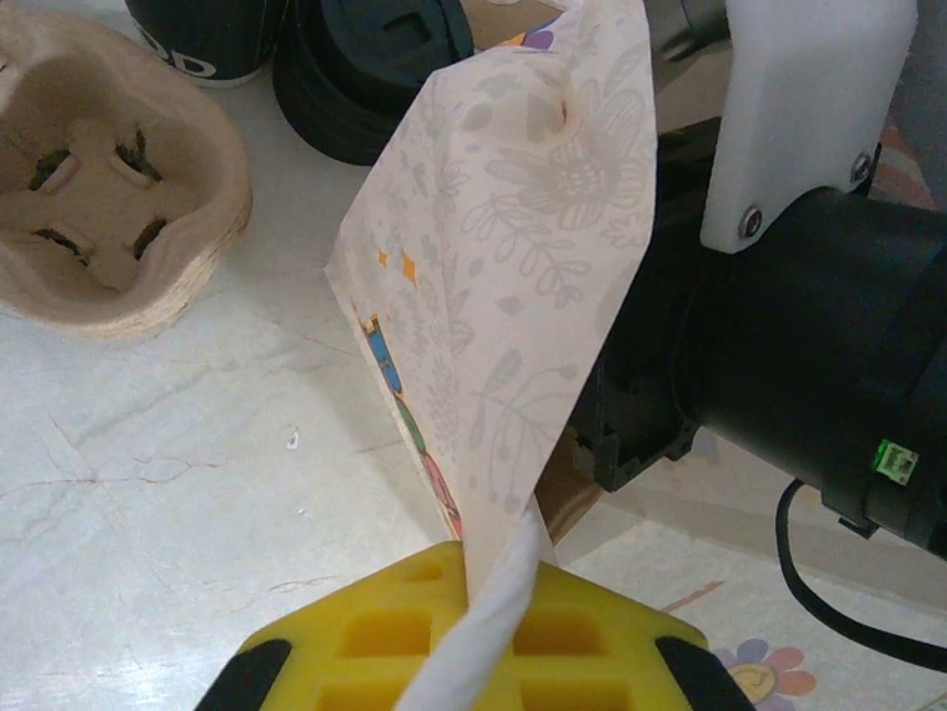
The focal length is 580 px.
<question>Along the gripper's pointing direction, how far is the fingertip plane from the brown pulp cup carrier? No need to be exact.</question>
<answer>190 millimetres</answer>
<question>From the wrist cam's point of view, where is the brown pulp cup carrier relative to the gripper's aim, horizontally and vertically? No need to be exact.</question>
<answer>146 millimetres to the left, 35 millimetres up</answer>
